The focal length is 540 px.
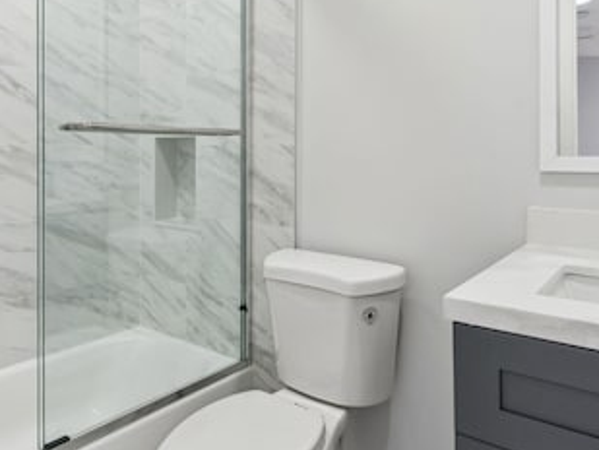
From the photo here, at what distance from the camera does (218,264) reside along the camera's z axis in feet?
6.20

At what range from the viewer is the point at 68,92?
1325mm

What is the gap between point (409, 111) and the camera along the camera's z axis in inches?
61.1

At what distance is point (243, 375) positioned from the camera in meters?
1.97

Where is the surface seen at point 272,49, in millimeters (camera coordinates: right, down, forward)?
(-96, -616, 1830)

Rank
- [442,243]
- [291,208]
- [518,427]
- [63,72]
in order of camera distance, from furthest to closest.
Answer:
[291,208]
[442,243]
[63,72]
[518,427]

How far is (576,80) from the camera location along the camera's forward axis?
1298mm

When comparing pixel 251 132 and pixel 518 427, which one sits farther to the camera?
pixel 251 132

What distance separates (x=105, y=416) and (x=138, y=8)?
1.14 metres

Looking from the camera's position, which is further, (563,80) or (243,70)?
(243,70)

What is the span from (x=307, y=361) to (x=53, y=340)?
691 millimetres

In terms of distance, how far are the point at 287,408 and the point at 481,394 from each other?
0.70m

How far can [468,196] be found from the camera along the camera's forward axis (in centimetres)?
148

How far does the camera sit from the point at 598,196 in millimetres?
1297

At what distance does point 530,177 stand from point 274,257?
784mm

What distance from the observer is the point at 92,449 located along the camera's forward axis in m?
1.48

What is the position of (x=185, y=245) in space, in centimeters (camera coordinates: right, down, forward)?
(-38, 6, 178)

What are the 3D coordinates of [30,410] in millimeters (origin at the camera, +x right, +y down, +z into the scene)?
(-927, 624, 1926)

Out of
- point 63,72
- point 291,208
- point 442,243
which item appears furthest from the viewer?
point 291,208

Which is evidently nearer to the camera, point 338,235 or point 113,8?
point 113,8

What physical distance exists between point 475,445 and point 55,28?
4.19 feet

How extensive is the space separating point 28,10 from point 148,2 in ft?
2.05

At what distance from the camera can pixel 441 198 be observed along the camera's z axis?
5.02 feet
